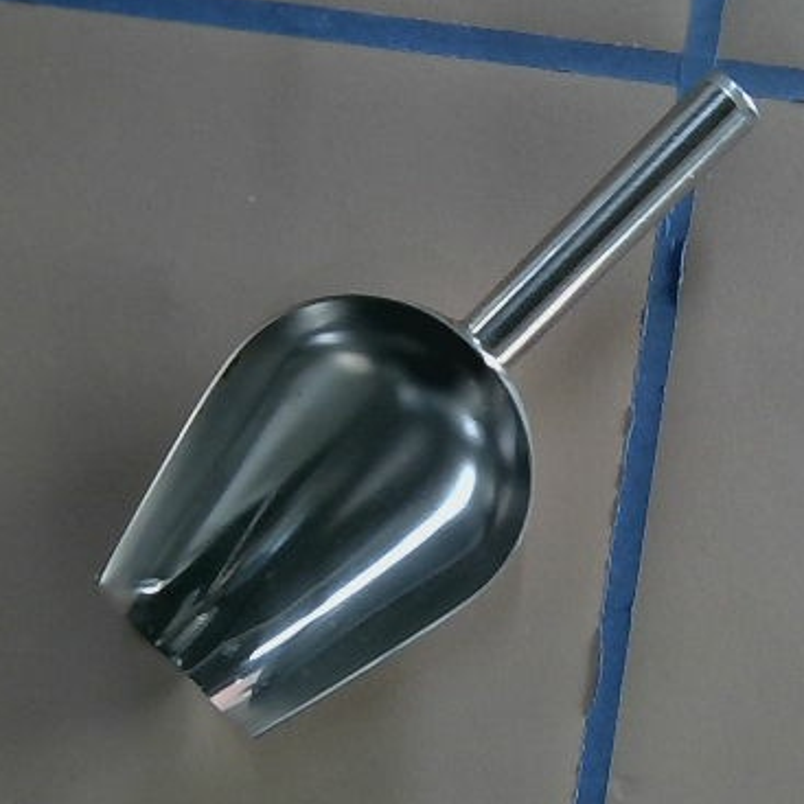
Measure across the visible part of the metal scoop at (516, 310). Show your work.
Real size ≈ 23.9 cm
Endpoints: (168, 659), (740, 87)
Size in pixels = √((740 − 168)² + (659 − 87)²) = 809 px
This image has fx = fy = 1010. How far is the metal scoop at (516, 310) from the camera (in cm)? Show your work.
Distance from the camera = focal length × real size ÷ size in pixels = 1010 × 23.9 ÷ 809 = 29.8 cm
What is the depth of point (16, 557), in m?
0.331
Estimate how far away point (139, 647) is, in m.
0.332
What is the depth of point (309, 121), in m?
0.318
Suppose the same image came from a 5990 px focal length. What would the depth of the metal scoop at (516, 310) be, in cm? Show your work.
Distance from the camera = focal length × real size ÷ size in pixels = 5990 × 23.9 ÷ 809 = 177.0 cm
